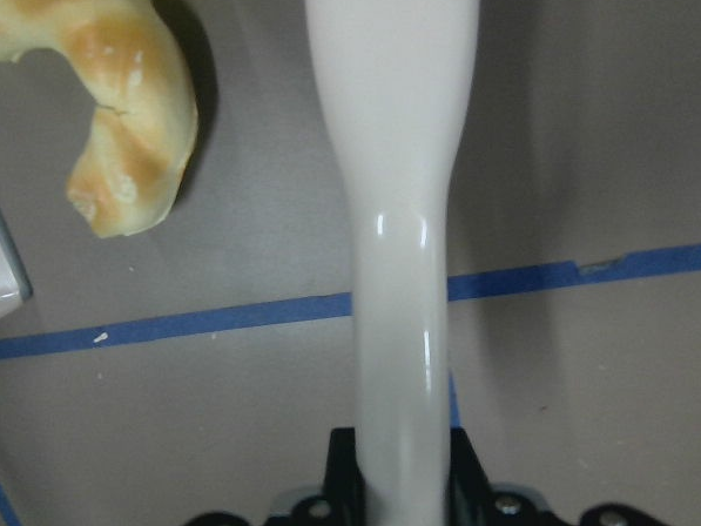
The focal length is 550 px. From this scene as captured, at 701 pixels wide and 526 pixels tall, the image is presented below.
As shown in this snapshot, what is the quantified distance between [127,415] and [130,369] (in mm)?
26

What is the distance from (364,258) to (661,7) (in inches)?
4.74

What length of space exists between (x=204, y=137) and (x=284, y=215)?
0.130ft

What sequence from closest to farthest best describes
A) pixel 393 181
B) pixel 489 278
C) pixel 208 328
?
pixel 393 181
pixel 489 278
pixel 208 328

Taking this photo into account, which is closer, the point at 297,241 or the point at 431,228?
the point at 431,228

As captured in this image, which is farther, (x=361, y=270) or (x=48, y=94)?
(x=48, y=94)

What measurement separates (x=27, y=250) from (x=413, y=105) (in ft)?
0.611

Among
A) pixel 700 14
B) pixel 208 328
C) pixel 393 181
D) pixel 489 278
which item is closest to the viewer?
pixel 393 181

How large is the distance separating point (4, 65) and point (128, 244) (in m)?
0.078

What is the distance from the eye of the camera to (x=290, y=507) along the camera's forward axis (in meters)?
0.115

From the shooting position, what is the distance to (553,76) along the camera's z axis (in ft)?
0.560

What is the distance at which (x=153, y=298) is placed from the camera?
225mm

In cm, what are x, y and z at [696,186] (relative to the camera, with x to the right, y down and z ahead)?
(11.2, -2.5, 17.5)

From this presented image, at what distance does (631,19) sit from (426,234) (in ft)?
0.333

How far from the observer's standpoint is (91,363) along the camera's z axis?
243 mm

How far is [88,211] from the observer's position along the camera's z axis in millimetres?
190

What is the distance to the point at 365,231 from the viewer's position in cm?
12.5

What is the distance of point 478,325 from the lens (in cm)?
20.5

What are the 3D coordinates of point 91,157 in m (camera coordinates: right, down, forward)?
(-0.087, -0.035, 0.184)

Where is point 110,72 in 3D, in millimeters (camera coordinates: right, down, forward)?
(-74, -59, 169)

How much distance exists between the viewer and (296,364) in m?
0.225

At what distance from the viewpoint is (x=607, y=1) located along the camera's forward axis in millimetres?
161

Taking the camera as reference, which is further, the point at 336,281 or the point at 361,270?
the point at 336,281
